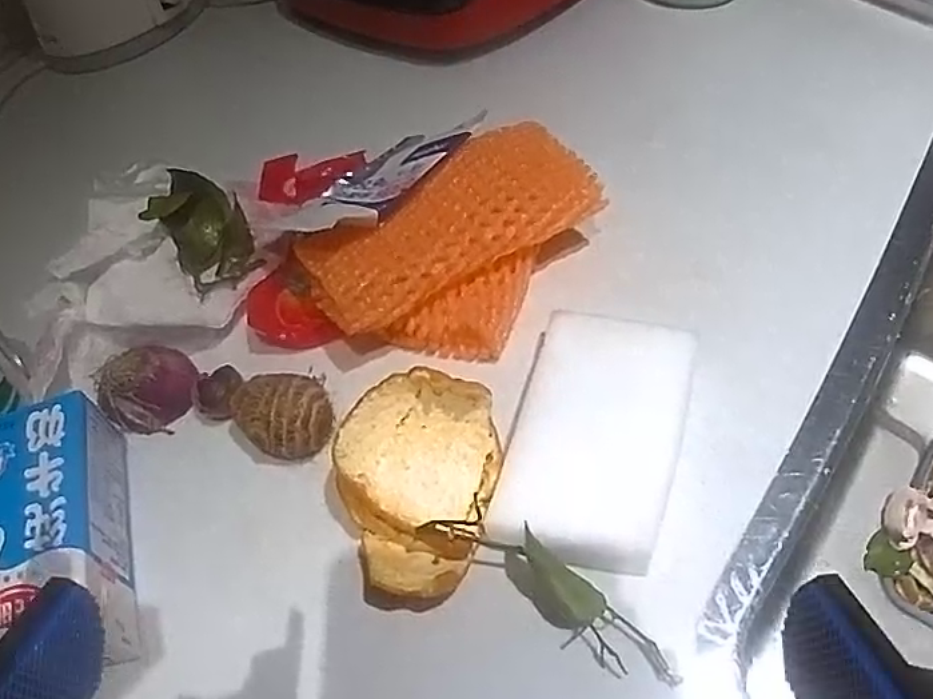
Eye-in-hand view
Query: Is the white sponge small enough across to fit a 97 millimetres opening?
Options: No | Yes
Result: Yes
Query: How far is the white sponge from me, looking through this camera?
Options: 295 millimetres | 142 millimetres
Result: 295 millimetres
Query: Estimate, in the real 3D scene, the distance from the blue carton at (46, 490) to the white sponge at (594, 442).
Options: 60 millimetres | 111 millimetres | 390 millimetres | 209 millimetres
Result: 209 millimetres
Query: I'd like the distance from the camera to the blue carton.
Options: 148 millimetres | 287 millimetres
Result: 287 millimetres
